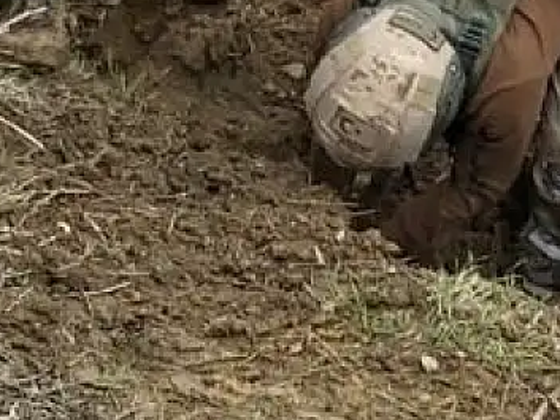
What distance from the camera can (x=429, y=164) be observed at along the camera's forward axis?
14.7 ft

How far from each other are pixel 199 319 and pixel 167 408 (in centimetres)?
34

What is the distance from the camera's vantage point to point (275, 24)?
4530 millimetres

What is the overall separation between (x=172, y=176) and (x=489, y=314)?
78 centimetres

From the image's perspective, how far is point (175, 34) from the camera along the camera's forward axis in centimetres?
440

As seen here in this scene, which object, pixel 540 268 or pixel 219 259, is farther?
pixel 540 268

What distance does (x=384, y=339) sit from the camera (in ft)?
11.1

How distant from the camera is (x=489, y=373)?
335 cm

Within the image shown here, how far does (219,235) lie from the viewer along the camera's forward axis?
362 centimetres

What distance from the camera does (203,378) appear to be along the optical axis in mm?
3190

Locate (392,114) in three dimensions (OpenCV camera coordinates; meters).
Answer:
(0.22, -0.19, 3.64)

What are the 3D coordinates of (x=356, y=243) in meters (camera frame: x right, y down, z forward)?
(0.15, 0.07, 3.66)

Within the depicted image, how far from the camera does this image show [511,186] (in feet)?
13.9

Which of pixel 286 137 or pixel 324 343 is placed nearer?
pixel 324 343

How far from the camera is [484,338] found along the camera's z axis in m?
3.41

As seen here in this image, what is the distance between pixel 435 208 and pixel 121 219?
81cm

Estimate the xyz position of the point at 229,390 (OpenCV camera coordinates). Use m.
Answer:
(-0.08, 0.31, 3.16)

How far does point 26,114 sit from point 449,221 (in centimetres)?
96

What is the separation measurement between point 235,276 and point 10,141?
56 cm

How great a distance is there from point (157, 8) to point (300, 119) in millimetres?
438
